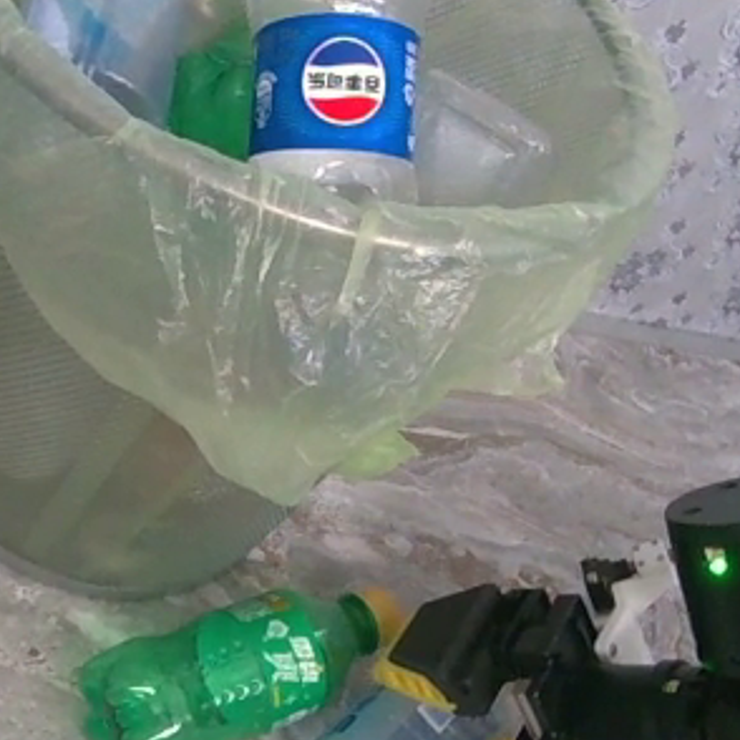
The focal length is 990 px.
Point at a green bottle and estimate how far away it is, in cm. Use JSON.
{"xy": [212, 678], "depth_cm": 42.5}
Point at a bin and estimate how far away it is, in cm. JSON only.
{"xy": [49, 446], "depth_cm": 38.5}
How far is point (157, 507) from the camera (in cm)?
40.7
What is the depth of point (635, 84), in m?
0.343
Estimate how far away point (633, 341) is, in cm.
75.5
